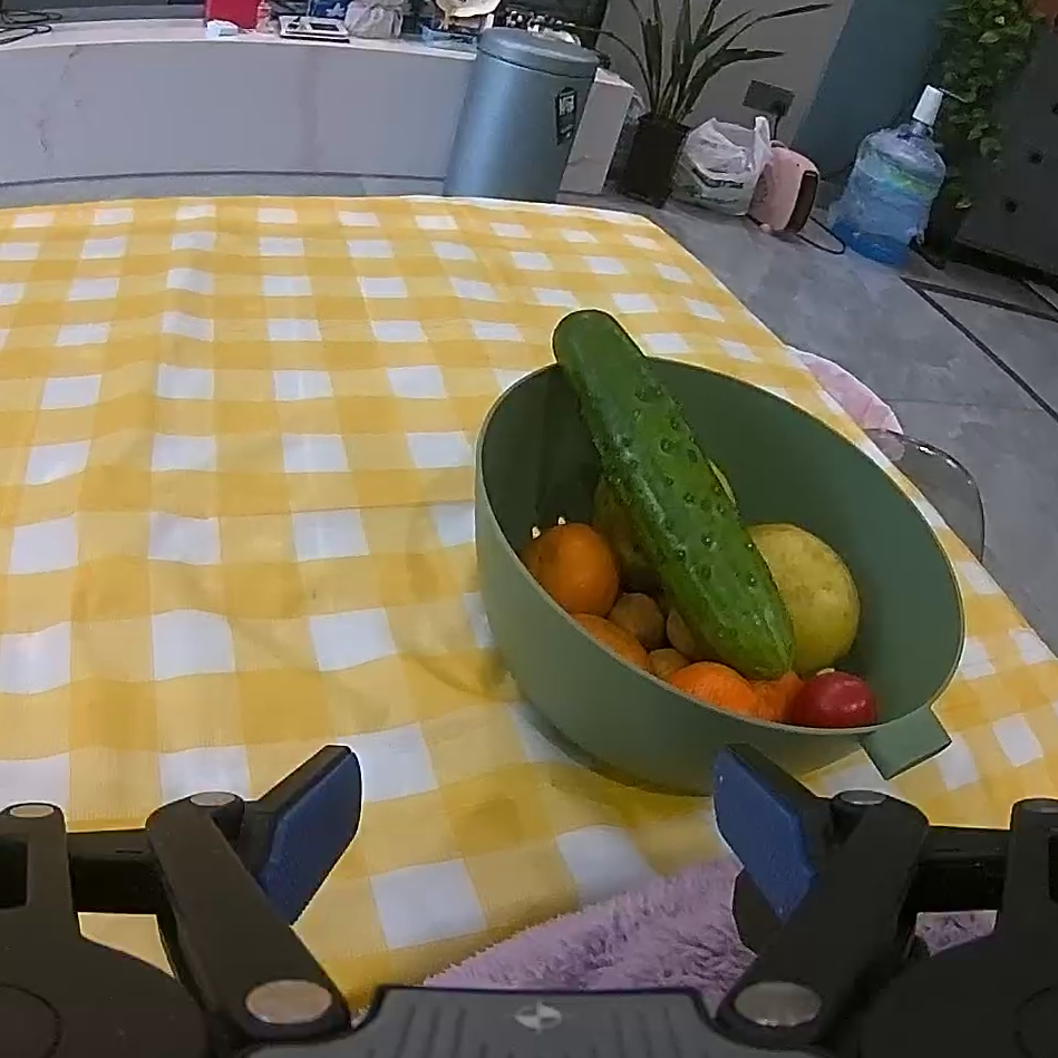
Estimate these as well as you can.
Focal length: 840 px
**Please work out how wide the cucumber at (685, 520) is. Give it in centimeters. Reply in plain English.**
A gripper closing on the cucumber at (685, 520) needs an opening of about 4 centimeters.

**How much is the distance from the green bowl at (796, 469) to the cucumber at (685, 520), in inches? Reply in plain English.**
The vector from the green bowl at (796, 469) to the cucumber at (685, 520) has a length of 4 inches.

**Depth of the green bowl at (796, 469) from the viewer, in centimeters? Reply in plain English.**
The green bowl at (796, 469) has a depth from the camera of 37 centimeters.

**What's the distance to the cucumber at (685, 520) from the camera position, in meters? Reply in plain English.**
The cucumber at (685, 520) appears at a camera distance of 0.29 meters.

